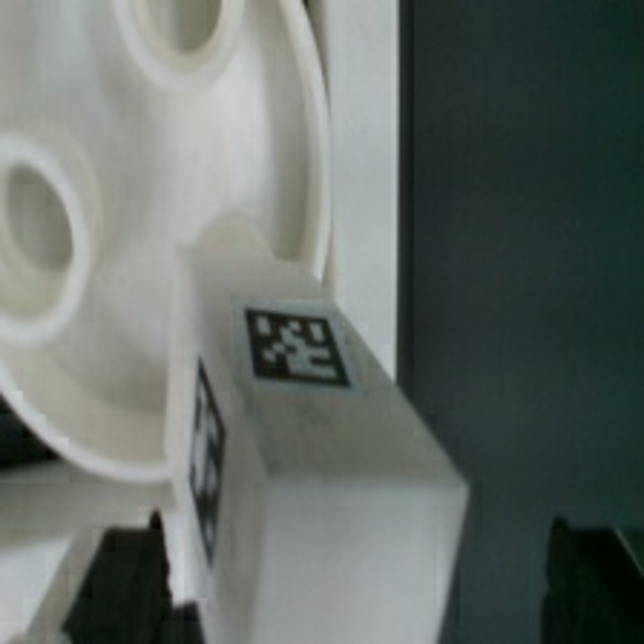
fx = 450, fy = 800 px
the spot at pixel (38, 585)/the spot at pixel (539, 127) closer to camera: The spot at pixel (38, 585)
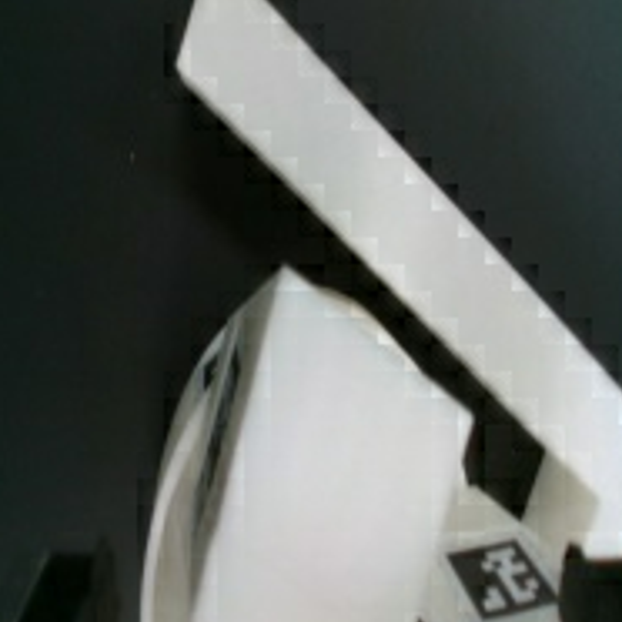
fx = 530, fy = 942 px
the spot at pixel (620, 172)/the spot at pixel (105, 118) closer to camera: The spot at pixel (105, 118)
